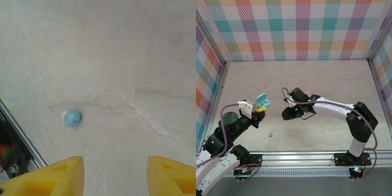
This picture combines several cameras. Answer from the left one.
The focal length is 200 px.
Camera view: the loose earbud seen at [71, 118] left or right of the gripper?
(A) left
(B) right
A
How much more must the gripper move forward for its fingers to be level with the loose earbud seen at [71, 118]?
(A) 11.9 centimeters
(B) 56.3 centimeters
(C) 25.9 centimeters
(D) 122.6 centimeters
A
